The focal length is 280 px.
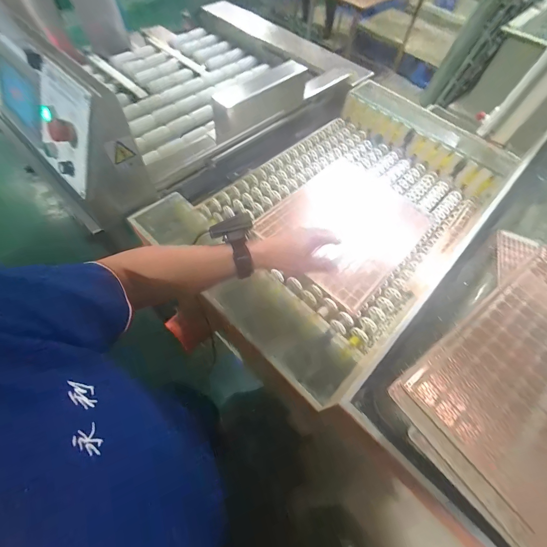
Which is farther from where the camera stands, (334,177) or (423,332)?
(334,177)

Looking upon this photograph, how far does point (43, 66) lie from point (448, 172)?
40.12 inches

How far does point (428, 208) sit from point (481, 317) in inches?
19.89

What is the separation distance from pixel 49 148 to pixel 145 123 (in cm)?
37.7

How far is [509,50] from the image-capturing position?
1507 millimetres

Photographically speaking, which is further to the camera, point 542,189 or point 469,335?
point 542,189

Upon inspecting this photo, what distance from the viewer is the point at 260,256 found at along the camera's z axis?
460 mm

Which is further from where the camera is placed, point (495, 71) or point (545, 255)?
point (495, 71)

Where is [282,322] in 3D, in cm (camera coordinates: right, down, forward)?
(1.7, 9.4, 53.5)

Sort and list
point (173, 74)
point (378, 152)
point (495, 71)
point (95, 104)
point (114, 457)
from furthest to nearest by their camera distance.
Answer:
1. point (495, 71)
2. point (173, 74)
3. point (378, 152)
4. point (114, 457)
5. point (95, 104)

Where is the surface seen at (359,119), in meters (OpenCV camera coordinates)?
(0.306, -0.549, 1.002)

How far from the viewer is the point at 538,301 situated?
0.414 metres

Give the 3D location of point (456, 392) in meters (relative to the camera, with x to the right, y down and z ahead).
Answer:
(0.205, 0.132, 0.315)

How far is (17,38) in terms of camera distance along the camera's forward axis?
0.512 meters

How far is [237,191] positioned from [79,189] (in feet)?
1.184

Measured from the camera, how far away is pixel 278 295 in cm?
54.3

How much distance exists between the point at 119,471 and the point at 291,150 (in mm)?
913

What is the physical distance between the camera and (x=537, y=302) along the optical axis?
41.3 cm

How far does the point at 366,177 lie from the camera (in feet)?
2.759

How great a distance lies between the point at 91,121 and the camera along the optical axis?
1.670ft

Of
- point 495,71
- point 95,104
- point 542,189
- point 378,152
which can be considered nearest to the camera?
point 95,104

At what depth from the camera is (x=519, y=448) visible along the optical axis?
286 mm

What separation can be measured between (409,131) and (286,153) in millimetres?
398
